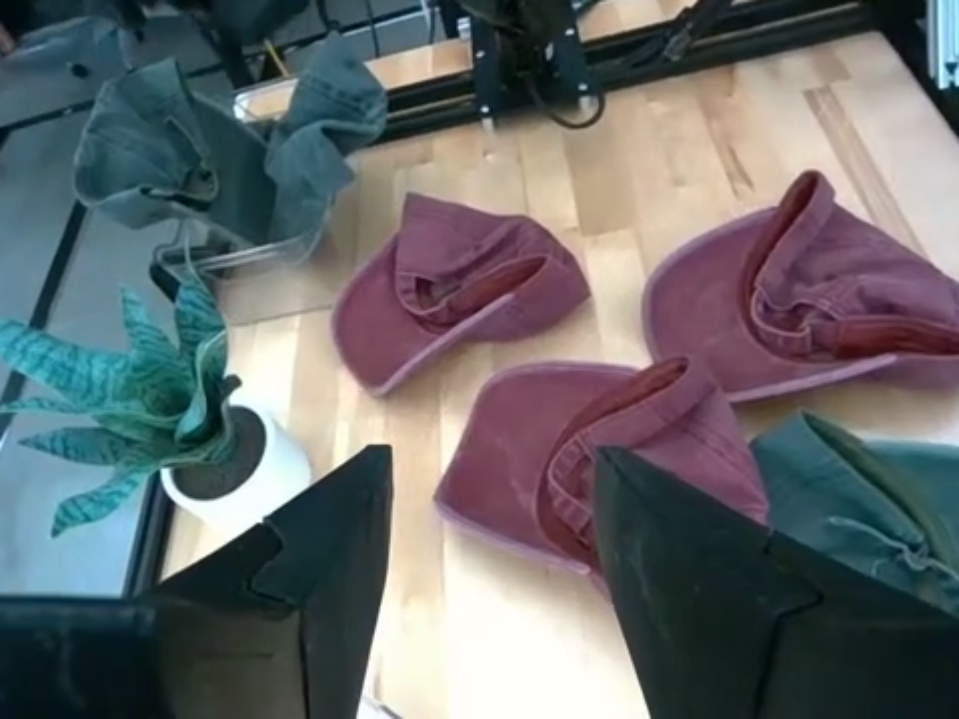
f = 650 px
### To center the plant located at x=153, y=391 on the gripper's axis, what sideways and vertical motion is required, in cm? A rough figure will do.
Aligning the claw with the plant located at x=153, y=391 in the gripper's frame takes 19 centimetres to the left and 11 centimetres down.

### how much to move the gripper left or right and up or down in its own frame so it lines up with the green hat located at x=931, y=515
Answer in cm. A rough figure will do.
Move 29 centimetres to the right and 16 centimetres down.

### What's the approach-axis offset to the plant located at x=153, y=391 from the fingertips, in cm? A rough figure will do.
Roughly 30 centimetres ahead of the tips.

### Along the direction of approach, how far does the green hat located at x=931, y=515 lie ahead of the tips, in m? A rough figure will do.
Approx. 0.24 metres.

